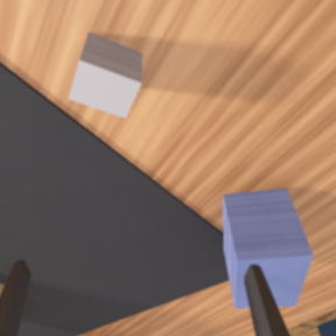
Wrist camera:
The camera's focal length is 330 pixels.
<question>Kindly provide the distance between the point at (194, 216) and the block at (107, 76).
A. 59.4 centimeters
B. 6.6 centimeters
C. 13.7 centimeters
D. 28.5 centimeters</question>
<answer>C.</answer>
<question>What depth would a depth sensor at the camera report for the block at (107, 76)?
A. 13.6 centimeters
B. 36.0 centimeters
C. 22.1 centimeters</question>
<answer>A.</answer>
<question>Give me the depth of the point at (28, 117).
A. 8.2 centimeters
B. 17.8 centimeters</question>
<answer>B.</answer>
<question>camera to the point at (86, 55) distance pls
A. 13.6 centimeters
B. 21.9 centimeters</question>
<answer>A.</answer>
<question>How far from the camera would you say the point at (156, 171) is?
A. 21.4 centimeters
B. 46.2 centimeters
C. 214.0 centimeters
D. 99.4 centimeters</question>
<answer>A.</answer>
